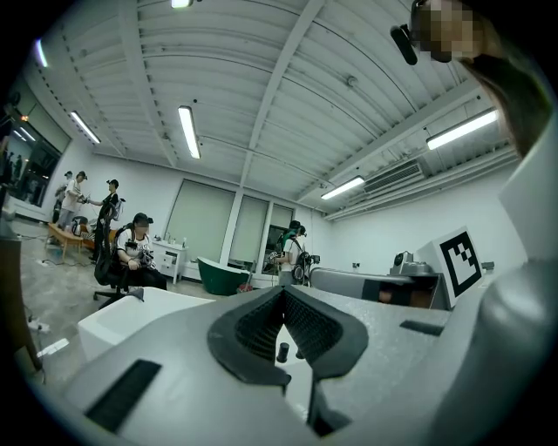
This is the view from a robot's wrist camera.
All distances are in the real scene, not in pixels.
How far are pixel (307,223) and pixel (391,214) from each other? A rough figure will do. 2.4 metres
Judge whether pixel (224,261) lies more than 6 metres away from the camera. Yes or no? no
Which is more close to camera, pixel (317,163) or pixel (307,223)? pixel (317,163)
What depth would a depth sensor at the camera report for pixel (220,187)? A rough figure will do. 3.4 metres
